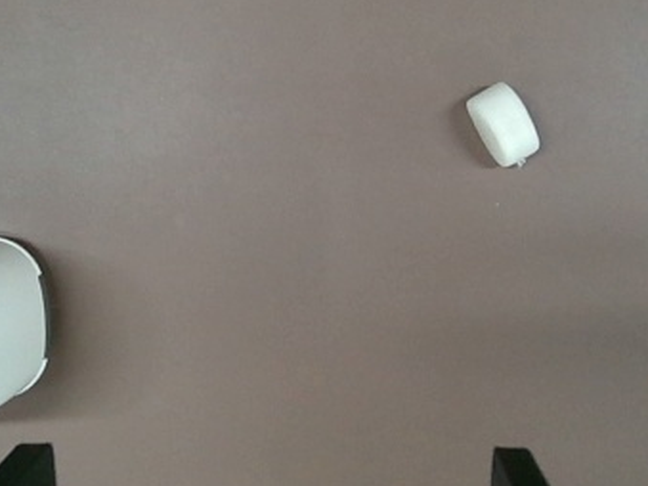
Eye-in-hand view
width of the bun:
4.0cm.
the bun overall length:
6.7cm.
